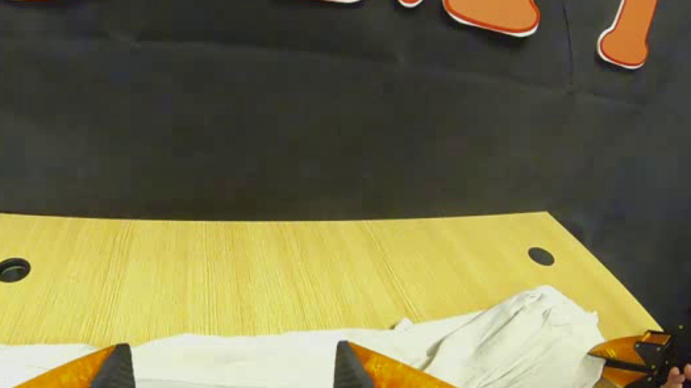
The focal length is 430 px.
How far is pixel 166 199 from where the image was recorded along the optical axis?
36.4 cm

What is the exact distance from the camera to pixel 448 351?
0.294 metres

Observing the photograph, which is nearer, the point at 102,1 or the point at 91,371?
the point at 91,371

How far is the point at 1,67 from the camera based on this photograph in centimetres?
23.5

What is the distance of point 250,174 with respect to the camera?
1.203 feet

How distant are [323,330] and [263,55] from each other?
23.9 cm

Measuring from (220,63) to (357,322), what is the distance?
0.251m

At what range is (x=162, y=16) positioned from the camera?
0.247m

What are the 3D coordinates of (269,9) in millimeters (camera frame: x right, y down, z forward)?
(-47, -145, 264)

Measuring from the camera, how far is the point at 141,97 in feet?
0.943

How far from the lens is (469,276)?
40.1 centimetres

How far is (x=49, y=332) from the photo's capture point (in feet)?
0.776

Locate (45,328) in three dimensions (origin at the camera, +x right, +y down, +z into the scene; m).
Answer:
(-0.212, 0.119, 0.238)

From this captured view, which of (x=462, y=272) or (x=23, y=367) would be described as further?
(x=462, y=272)

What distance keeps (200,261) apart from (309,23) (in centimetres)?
24.1

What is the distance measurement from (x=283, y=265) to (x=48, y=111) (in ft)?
0.833

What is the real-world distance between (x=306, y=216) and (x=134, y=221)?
0.561 feet

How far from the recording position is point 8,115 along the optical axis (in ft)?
0.860

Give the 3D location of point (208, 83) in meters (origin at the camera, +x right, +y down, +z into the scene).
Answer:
(-0.100, -0.095, 0.294)

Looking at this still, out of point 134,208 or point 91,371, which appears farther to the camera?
point 134,208

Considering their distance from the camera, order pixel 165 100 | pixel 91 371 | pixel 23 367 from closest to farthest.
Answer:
pixel 91 371
pixel 23 367
pixel 165 100

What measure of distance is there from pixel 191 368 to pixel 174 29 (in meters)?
0.269

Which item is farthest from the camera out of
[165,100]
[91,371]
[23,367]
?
[165,100]
